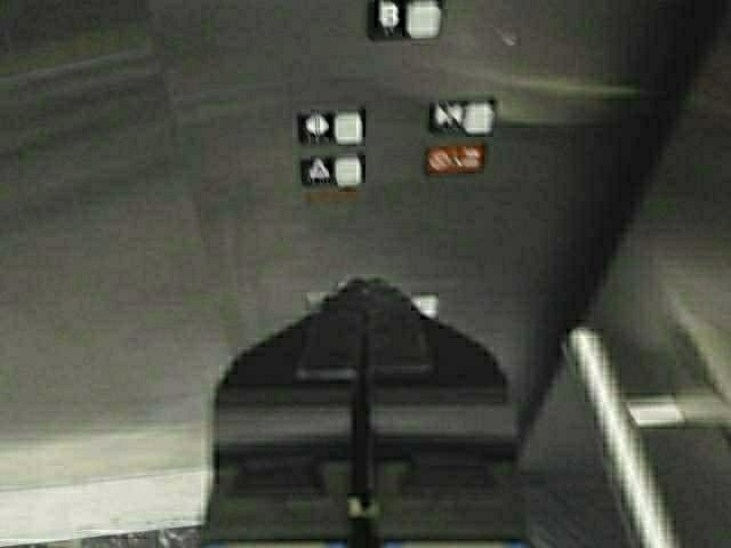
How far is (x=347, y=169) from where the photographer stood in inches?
19.11

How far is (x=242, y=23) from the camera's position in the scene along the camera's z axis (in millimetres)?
382

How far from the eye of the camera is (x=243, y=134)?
1.458 ft

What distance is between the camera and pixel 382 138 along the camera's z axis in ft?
1.528

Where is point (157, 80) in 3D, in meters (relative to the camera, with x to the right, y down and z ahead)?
(-0.132, -0.097, 0.402)

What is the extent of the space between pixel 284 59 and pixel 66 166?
15.5 cm

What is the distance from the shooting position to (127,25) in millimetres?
373

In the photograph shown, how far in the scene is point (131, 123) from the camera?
16.74 inches

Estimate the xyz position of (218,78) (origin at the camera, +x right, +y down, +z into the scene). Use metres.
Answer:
(-0.099, -0.099, 0.407)

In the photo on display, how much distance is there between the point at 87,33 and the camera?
1.227ft

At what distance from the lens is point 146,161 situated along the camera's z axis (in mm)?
452

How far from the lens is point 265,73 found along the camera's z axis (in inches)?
16.14

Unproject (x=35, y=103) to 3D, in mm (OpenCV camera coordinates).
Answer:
(-200, -85, 405)
